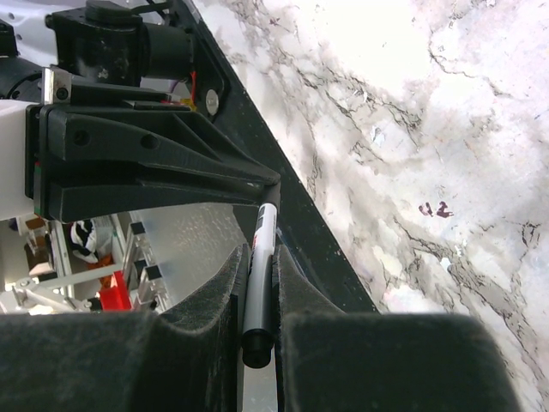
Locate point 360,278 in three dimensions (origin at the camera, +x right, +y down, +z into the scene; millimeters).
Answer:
(67, 56, 269)

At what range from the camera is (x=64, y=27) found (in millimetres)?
324

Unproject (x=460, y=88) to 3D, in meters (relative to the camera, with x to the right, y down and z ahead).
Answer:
(0.103, -0.067, 0.186)

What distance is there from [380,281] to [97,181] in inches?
7.97

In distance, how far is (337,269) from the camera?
0.954 ft

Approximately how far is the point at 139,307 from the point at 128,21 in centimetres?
70.1

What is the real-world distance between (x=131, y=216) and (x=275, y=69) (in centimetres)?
61.7

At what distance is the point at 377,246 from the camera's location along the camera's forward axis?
0.827ft

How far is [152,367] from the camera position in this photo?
0.133ft

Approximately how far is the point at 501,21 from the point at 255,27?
22.4 cm

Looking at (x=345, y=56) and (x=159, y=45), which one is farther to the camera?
(x=159, y=45)

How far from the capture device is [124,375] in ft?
0.110

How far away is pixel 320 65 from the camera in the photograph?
0.266m

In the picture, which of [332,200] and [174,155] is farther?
[332,200]

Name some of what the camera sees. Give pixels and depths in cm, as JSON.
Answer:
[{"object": "marker barrel", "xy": [259, 296], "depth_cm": 11.1}]

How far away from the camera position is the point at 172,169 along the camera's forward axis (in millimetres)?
191

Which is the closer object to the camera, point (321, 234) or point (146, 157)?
point (146, 157)

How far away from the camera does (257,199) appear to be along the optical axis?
0.218 m
